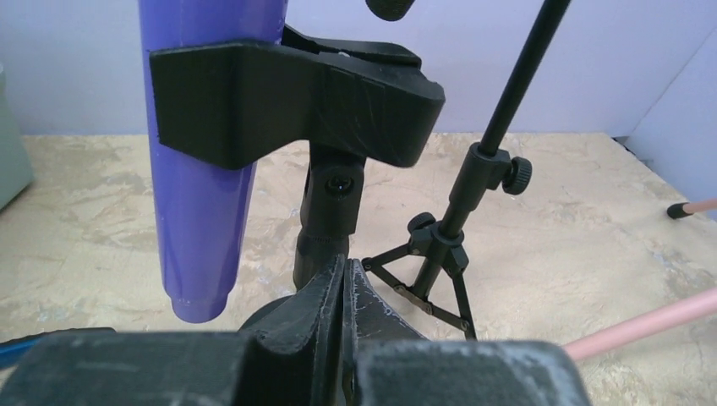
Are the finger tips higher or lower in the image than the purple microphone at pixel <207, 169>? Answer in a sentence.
In the image, the finger tips appear lower than the purple microphone at pixel <207, 169>.

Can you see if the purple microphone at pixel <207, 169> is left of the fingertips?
Yes.

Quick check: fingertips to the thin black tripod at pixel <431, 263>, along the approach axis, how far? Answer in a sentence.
The thin black tripod at pixel <431, 263> lies ahead of the gripper tips, along the gripper axis, by 6.1 cm.

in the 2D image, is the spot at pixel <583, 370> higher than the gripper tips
No.

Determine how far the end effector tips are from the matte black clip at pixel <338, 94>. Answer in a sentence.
The gap between the jaw tips and the matte black clip at pixel <338, 94> is about 7.2 cm.

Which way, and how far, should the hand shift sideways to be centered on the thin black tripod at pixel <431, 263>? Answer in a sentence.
The TCP must translate sideways to align with the thin black tripod at pixel <431, 263>, by 5.6 cm to the right.

